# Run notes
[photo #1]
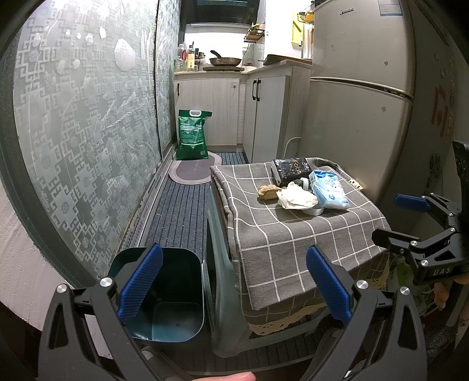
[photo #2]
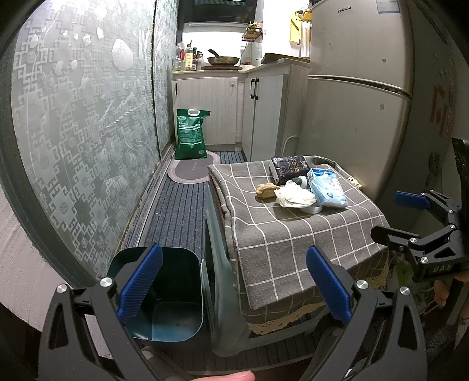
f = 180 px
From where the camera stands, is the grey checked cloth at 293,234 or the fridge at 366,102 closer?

the grey checked cloth

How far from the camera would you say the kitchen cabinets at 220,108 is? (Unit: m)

1.376 m

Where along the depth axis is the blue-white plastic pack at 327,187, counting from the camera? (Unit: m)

0.259 m

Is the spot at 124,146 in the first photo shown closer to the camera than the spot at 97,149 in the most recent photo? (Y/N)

N

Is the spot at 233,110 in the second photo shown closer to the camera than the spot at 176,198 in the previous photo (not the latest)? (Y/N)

N

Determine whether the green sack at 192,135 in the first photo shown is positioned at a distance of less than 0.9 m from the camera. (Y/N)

N

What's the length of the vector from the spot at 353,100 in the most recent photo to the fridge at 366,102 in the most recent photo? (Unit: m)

0.046 m

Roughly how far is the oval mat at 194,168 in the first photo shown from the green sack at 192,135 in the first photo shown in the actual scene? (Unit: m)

0.288 m

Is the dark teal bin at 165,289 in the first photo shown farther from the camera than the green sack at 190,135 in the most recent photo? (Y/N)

N

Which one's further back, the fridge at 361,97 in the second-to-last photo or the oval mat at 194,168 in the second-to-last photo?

the oval mat

